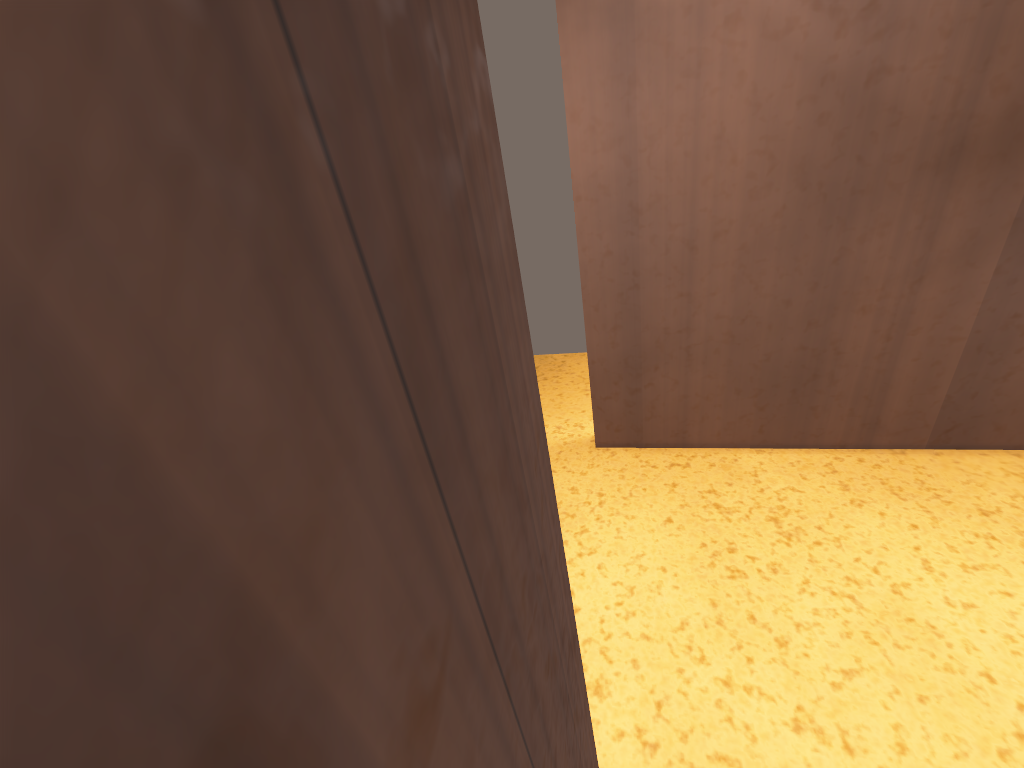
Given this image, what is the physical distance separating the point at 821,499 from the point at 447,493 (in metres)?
2.104

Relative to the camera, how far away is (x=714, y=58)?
55.56 inches

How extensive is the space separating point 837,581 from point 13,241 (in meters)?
2.017

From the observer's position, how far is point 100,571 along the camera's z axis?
0.083 metres

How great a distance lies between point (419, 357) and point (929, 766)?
5.575ft

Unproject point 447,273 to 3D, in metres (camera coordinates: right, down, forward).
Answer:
(-0.036, -0.062, 0.246)

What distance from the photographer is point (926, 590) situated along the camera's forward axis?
145.1cm

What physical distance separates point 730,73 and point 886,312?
107.2 centimetres

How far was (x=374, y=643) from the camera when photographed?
0.548ft

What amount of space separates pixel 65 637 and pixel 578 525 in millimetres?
1961

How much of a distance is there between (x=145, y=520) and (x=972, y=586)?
2170 millimetres

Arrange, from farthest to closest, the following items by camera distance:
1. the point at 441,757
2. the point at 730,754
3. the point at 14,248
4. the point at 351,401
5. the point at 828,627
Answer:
the point at 828,627, the point at 730,754, the point at 441,757, the point at 351,401, the point at 14,248

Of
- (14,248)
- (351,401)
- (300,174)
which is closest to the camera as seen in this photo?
(14,248)

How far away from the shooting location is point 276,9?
0.425 ft

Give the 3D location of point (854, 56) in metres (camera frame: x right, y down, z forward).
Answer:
(1.043, -0.997, 1.341)

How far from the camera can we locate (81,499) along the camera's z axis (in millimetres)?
80

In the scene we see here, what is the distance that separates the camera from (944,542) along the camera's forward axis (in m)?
1.580

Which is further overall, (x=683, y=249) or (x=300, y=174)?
(x=683, y=249)

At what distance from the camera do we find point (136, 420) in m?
0.089

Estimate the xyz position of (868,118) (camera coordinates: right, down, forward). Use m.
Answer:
(1.141, -0.850, 1.410)

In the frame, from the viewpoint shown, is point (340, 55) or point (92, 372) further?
point (340, 55)

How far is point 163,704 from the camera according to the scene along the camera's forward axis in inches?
3.65

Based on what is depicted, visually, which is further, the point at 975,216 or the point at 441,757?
the point at 975,216
